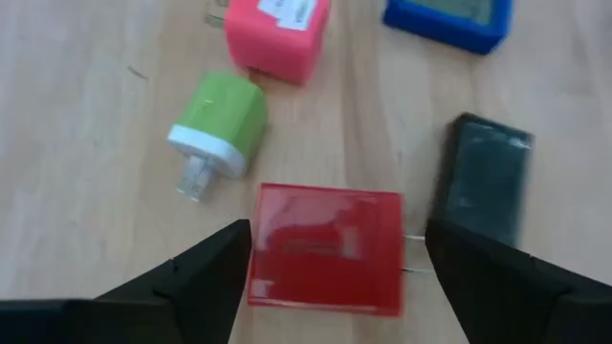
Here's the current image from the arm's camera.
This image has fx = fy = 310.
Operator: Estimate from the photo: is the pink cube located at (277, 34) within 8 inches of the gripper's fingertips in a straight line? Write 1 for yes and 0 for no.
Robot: 1
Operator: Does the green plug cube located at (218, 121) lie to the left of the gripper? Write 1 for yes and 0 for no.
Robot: 1
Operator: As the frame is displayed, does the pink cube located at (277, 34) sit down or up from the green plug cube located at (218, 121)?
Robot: up
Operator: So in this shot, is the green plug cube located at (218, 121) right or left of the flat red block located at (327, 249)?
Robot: left
